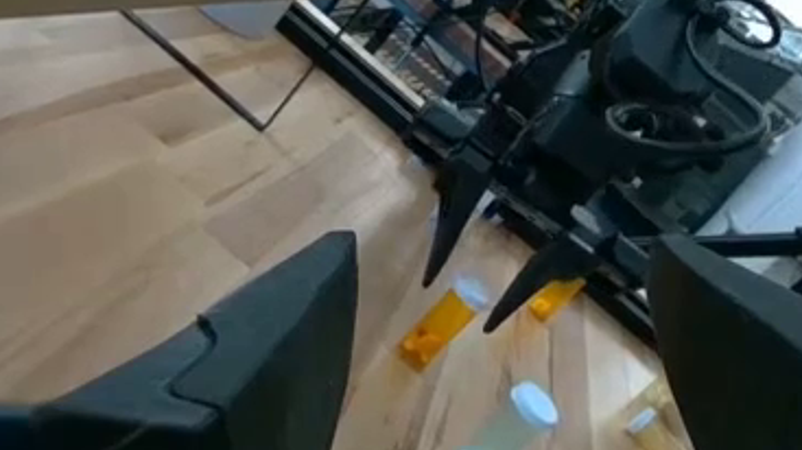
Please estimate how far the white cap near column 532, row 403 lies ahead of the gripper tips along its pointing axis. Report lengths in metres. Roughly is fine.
~0.21 m
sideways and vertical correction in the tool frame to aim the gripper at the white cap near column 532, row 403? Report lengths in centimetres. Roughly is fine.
right: 3 cm / down: 20 cm
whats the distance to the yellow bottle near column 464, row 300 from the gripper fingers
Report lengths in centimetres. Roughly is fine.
~33 cm
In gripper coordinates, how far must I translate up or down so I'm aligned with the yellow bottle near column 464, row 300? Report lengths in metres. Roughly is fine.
down: 0.18 m
